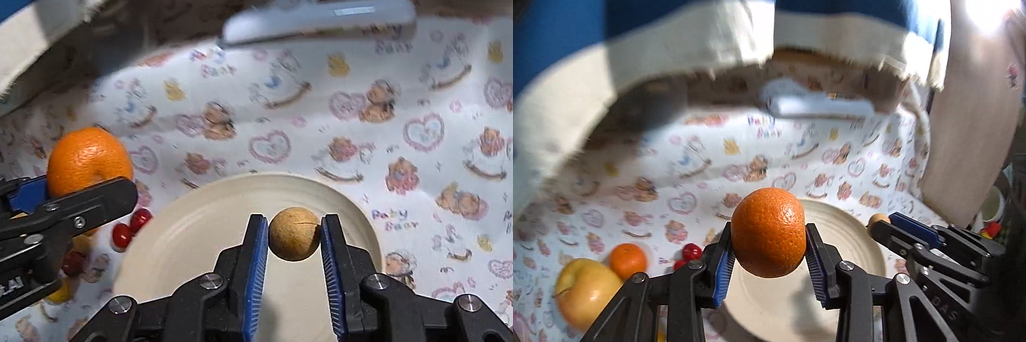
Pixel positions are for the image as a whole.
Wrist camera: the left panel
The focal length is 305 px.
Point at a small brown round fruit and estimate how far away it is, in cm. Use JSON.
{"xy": [294, 233], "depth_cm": 11.8}
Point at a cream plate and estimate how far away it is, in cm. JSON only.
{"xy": [175, 247], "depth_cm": 22.8}
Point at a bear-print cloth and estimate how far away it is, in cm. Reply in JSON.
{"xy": [467, 158], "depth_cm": 22.4}
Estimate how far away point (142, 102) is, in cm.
23.5
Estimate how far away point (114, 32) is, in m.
0.23
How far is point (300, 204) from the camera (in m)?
0.25
